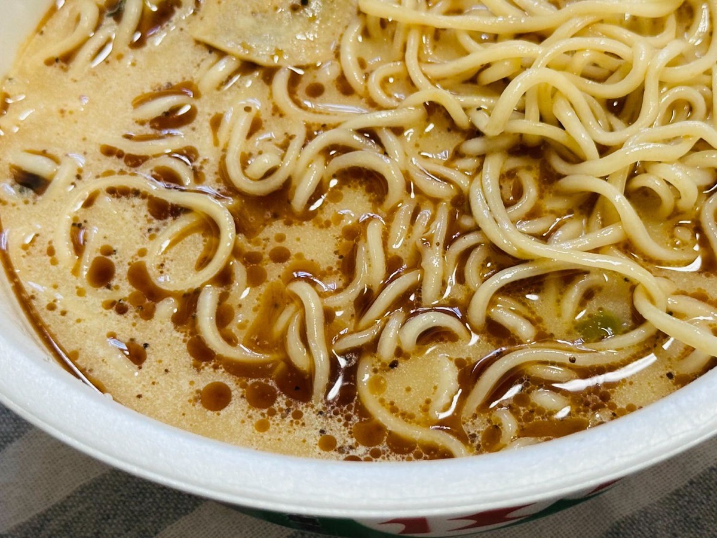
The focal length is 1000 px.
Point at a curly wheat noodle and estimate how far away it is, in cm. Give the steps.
Location: (156, 246)
Endpoints: (66, 210), (233, 241)
Apparent span = sqrt((233 - 66)^2 + (241 - 210)^2) = 170 px
Real span: about 2.9 cm
Distance = focal length * real span / apparent span = 1000 * 2.9 / 170 = 17.1 cm
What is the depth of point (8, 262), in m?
0.171
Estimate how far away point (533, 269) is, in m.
0.164
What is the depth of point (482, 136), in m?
0.175
